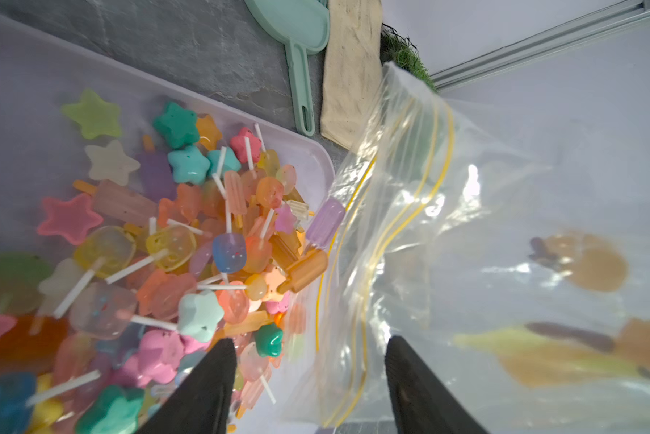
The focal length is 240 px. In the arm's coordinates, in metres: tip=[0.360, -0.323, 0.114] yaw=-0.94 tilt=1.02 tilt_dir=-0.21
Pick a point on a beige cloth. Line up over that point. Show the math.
Beige cloth: at (352, 58)
Where the gripper would land: (223, 323)
Error right in the image ≈ 0.176 m
Error up in the image ≈ 0.258 m
Image right, in the arm's axes = (cos(yaw), sin(yaw)) = (cos(-0.94), sin(-0.94)) = (0.590, -0.808)
Image up, in the arm's axes = (-sin(yaw), cos(yaw)) = (0.808, 0.590)
Move = error right × image right + error up × image up = 0.176 × (0.590, -0.808) + 0.258 × (0.808, 0.590) = (0.312, 0.010) m
New position = tip + move = (0.360, -0.323) + (0.312, 0.010) = (0.672, -0.313) m
Distance to move = √(0.312² + 0.010²) = 0.312 m
Already lined up (within 0.02 m)? 0.312 ≥ 0.02, so no
